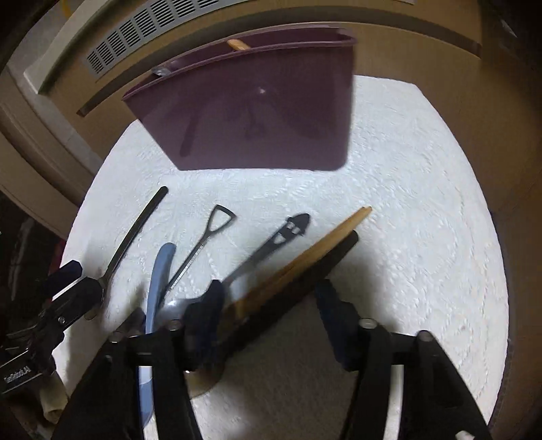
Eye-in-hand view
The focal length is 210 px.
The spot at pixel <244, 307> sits 12 centimetres from the camera.
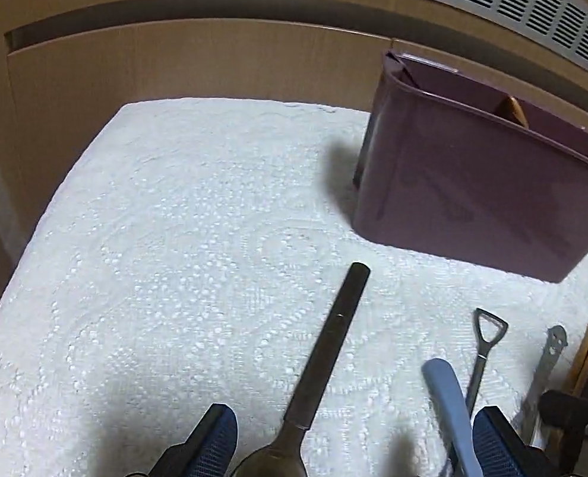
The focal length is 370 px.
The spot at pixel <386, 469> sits 13 centimetres from the camera.
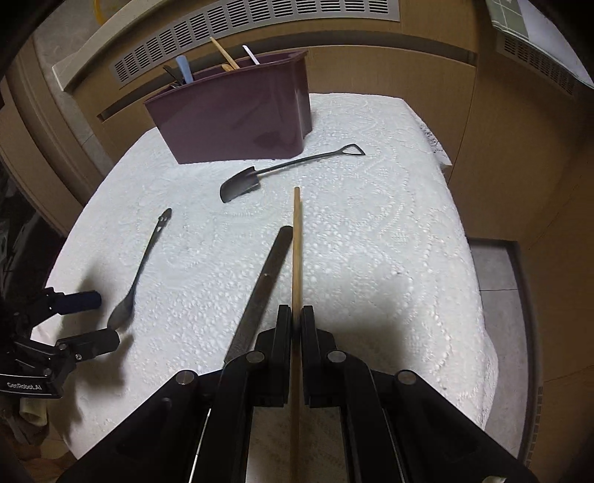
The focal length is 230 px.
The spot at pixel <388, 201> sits 18 centimetres from the camera.
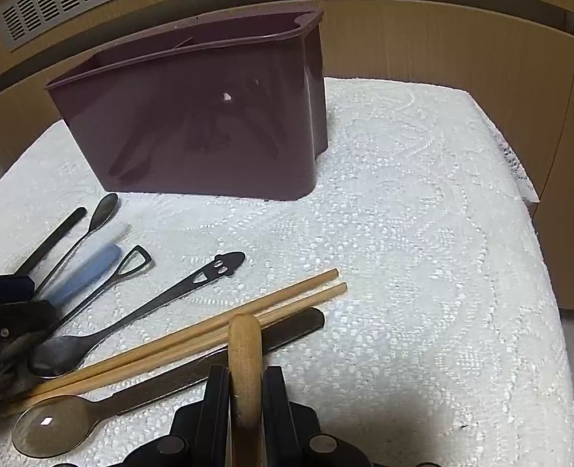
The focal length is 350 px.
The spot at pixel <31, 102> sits 43 centimetres from the camera.
